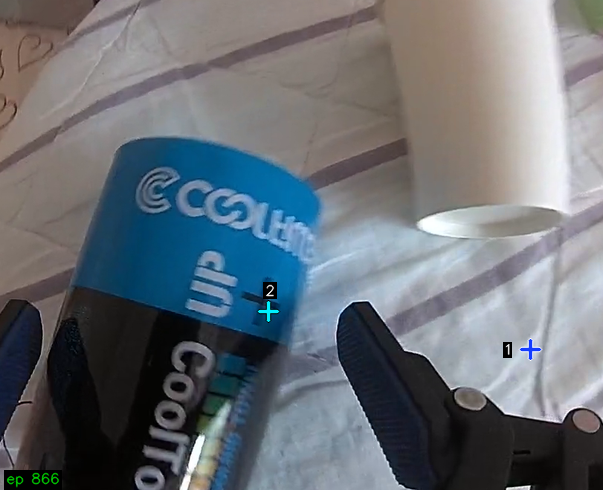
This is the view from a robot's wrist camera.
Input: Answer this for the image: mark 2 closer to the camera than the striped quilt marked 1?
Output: yes
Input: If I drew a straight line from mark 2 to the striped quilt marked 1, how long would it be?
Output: 4.3 in
